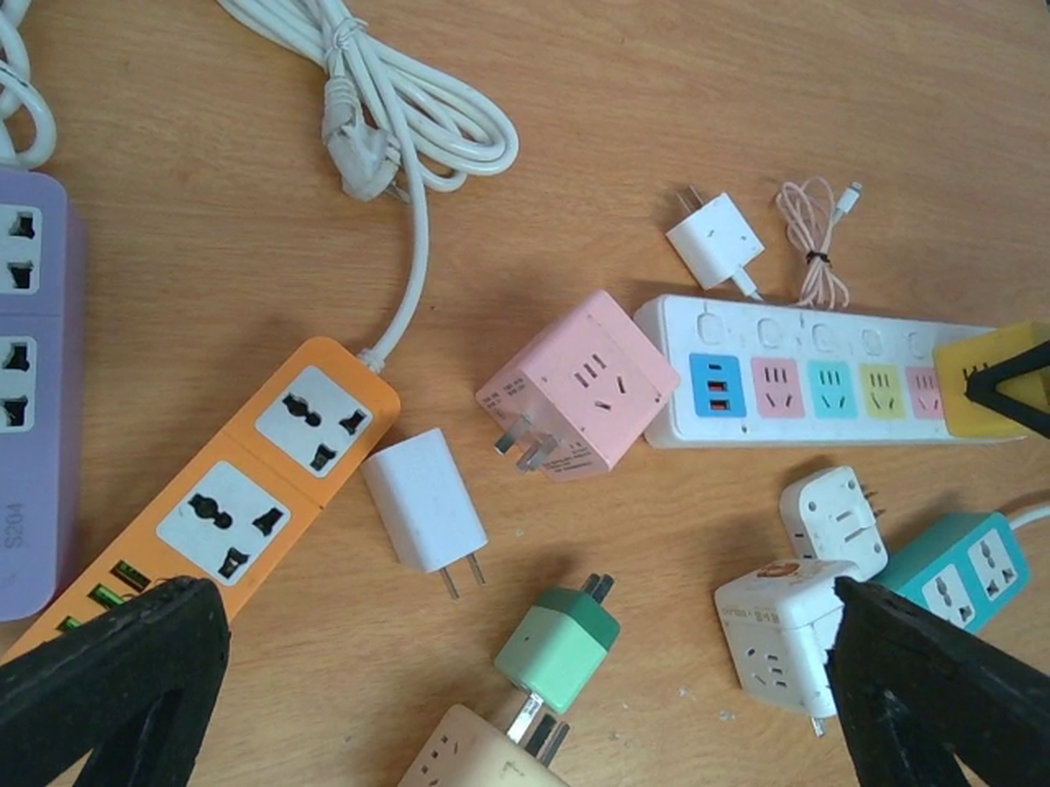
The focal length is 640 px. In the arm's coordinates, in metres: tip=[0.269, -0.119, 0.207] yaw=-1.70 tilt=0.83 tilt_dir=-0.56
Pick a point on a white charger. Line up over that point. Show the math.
White charger: pixel (414, 479)
Spot straight below the gripper: (330, 584)
Offset right in the image ~ 0.020 m
Offset up in the image ~ 0.040 m
Image right, in the arm's axes = (cos(yaw), sin(yaw)) = (cos(-1.70), sin(-1.70)) = (-0.129, -0.992)
Image up, in the arm's axes = (-sin(yaw), cos(yaw)) = (0.992, -0.129)
Move = offset right * image right + offset up * image up = 0.020 * (-0.129, -0.992) + 0.040 * (0.992, -0.129) = (0.037, -0.025) m
New position = tip + move = (0.269, -0.119) + (0.037, -0.025) = (0.306, -0.144) m
Length of the move = sqrt(0.037**2 + (-0.025)**2) = 0.045 m
Lined up before moving (within 0.02 m)? 0.045 >= 0.02, so no
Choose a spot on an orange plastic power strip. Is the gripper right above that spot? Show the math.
Orange plastic power strip: pixel (232, 515)
Spot straight below the gripper: (330, 584)
Offset right in the image ~ -0.043 m
Offset up in the image ~ 0.025 m
Image right, in the arm's axes = (cos(yaw), sin(yaw)) = (cos(-1.70), sin(-1.70)) = (-0.129, -0.992)
Image up, in the arm's axes = (-sin(yaw), cos(yaw)) = (0.992, -0.129)
Move = offset right * image right + offset up * image up = -0.043 * (-0.129, -0.992) + 0.025 * (0.992, -0.129) = (0.030, 0.039) m
New position = tip + move = (0.269, -0.119) + (0.030, 0.039) = (0.299, -0.080) m
Length of the move = sqrt(0.030**2 + 0.039**2) = 0.049 m
Lined up (within 0.02 m)? 0.049 >= 0.02, so no
